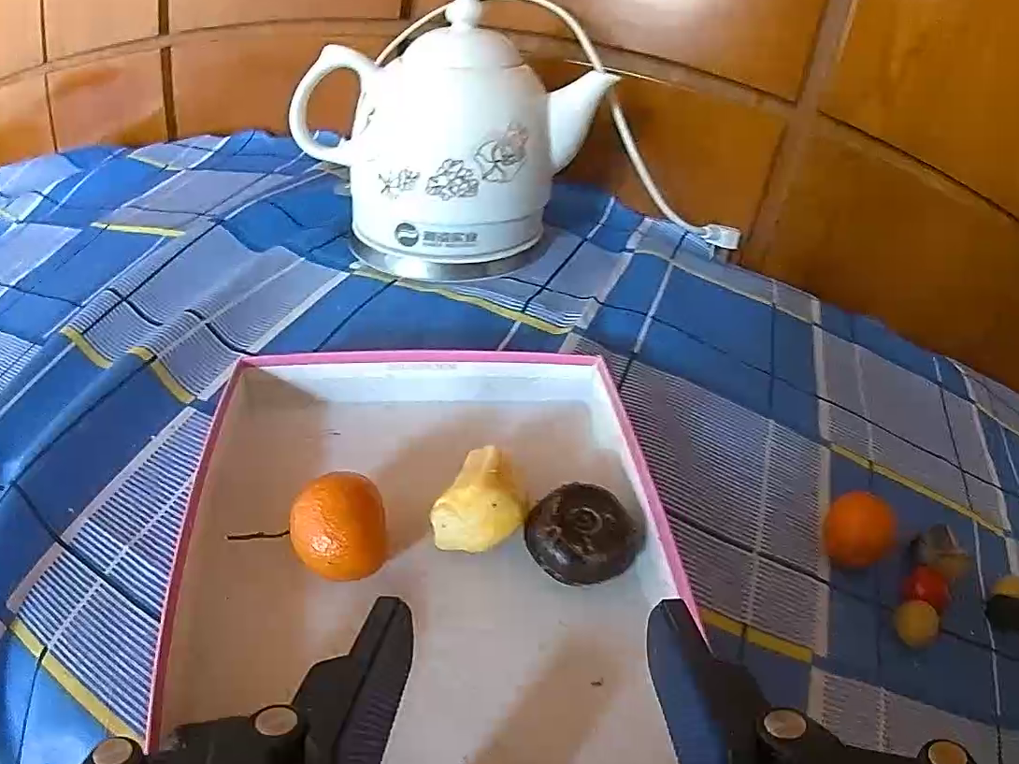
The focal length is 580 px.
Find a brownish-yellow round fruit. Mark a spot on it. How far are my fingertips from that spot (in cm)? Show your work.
Where the fingertips would meet: pixel (526, 609), depth ≈ 13.1 cm
Brownish-yellow round fruit: pixel (337, 523), depth ≈ 19.6 cm
Forward = object depth - fingertip depth = 19.6 - 13.1 = 6.5 cm
Right of the fingertips ≈ -6.7 cm
Down from the fingertips ≈ -1.2 cm
Straight-line distance = sqrt(forward^2 + right^2 + down^2) = sqrt(6.5^2 + (-6.7)^2 + (-1.2)^2) = 9.4 cm
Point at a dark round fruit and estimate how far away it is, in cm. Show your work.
Location: (581, 535)
Edges: (547, 495), (615, 575)
Span in the image = sqrt((615 - 547)^2 + (575 - 495)^2) = 105 px
Actual span ≈ 4.2 cm
Depth = focal length * actual span / span in the image = 580 * 4.2 / 105 = 23.2 cm
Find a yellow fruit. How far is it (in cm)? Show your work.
Location: (482, 506)
Edges: (434, 531), (515, 476)
Span in the image = sqrt((515 - 434)^2 + (531 - 476)^2) = 98 px
Actual span ≈ 3.9 cm
Depth = focal length * actual span / span in the image = 580 * 3.9 / 98 = 23.1 cm
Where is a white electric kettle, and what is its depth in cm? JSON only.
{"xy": [456, 147], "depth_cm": 32.3}
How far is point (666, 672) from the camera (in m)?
0.10
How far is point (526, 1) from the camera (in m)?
0.40
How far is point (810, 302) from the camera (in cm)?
46.3
